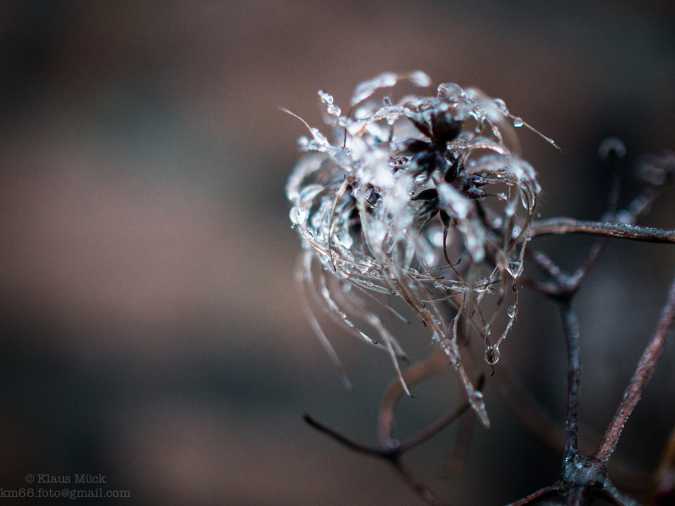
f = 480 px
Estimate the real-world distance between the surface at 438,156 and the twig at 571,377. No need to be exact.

3 centimeters

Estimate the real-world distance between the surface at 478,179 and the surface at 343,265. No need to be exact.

2 centimeters

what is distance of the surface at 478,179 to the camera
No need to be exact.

6 centimeters

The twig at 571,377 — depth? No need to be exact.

6 centimeters

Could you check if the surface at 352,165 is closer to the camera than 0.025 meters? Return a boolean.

false

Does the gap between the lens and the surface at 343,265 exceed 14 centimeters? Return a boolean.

false

